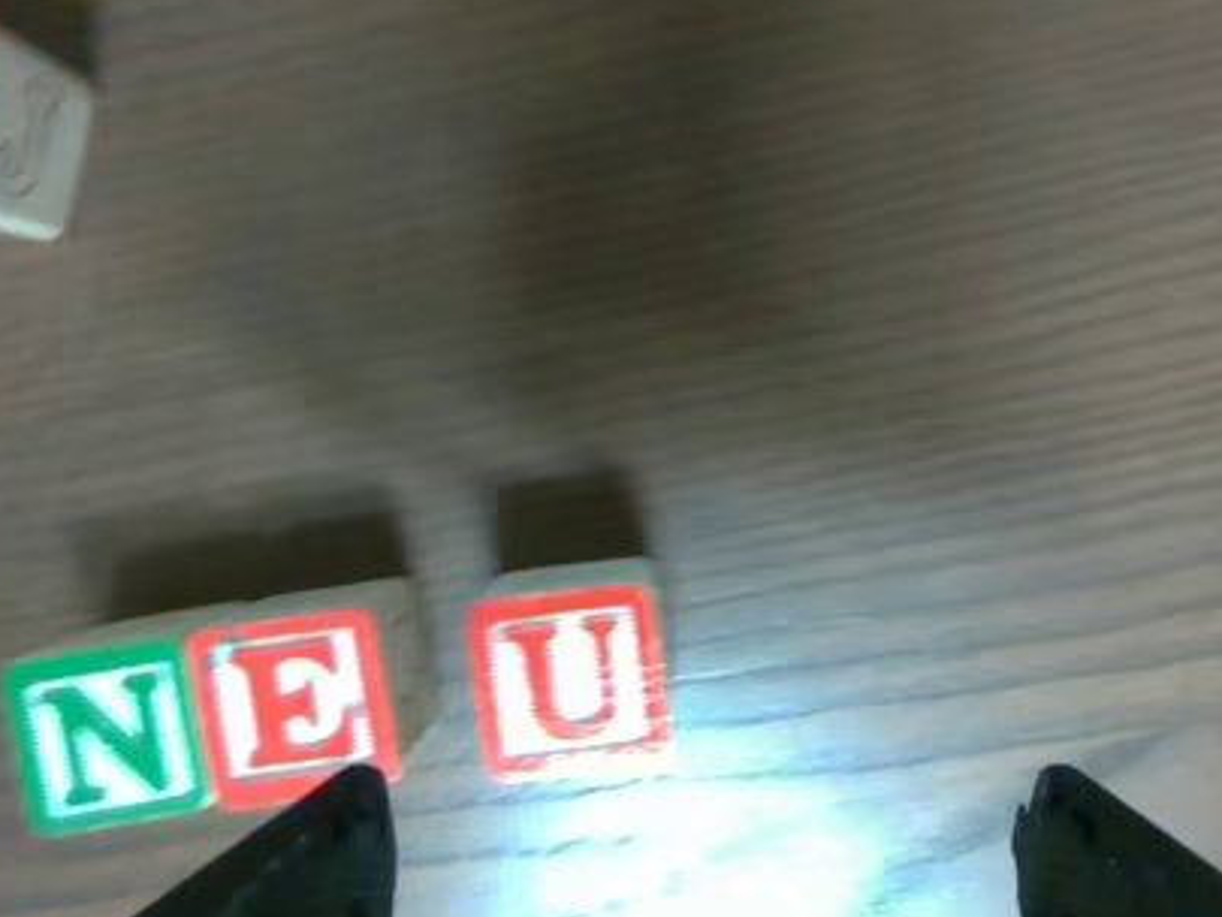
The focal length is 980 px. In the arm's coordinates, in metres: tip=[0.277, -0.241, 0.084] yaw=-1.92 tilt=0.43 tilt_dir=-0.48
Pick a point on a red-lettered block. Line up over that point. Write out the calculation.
Red-lettered block: at (565, 622)
Spot straight below the gripper: (669, 675)
Error right in the image ≈ -0.017 m
Error up in the image ≈ 0.008 m
Image right, in the arm's axes = (cos(yaw), sin(yaw)) = (cos(-1.92), sin(-1.92)) = (-0.342, -0.940)
Image up, in the arm's axes = (-sin(yaw), cos(yaw)) = (0.940, -0.342)
Move = error right · image right + error up · image up = -0.017 · (-0.342, -0.940) + 0.008 · (0.940, -0.342) = (0.013, 0.013) m
New position = tip + move = (0.277, -0.241) + (0.013, 0.013) = (0.290, -0.228) m
Distance to move = √(0.013² + 0.013²) = 0.018 m
Lined up before the move (within 0.02 m)? 0.018 < 0.02, so yes
